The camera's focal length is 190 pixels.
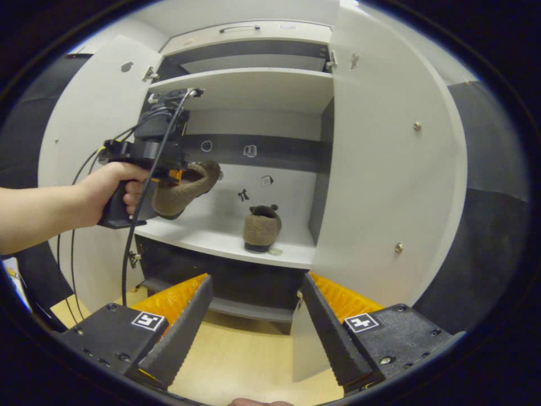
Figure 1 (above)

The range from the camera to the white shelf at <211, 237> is 42.7 cm.
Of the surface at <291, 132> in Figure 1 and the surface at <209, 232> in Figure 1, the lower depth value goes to the surface at <209, 232> in Figure 1.
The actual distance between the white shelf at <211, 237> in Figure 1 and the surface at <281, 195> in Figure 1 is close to 28.4 cm.
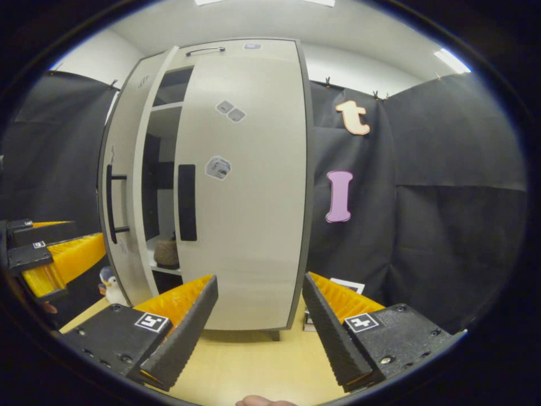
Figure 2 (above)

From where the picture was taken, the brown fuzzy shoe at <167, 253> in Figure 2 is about 36.7 cm away.
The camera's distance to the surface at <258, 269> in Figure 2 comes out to 36.1 cm.
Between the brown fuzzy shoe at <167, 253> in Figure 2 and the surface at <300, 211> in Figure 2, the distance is 32.8 cm.
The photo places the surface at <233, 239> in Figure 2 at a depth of 34.5 cm.
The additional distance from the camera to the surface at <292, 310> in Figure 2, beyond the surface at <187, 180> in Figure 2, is 8.9 cm.
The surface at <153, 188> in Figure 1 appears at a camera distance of 47.3 cm.
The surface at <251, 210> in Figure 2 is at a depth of 34.2 cm.
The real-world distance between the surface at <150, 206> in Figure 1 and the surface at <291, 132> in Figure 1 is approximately 53.4 cm.
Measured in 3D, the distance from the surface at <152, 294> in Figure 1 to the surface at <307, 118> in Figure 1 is 84.6 cm.
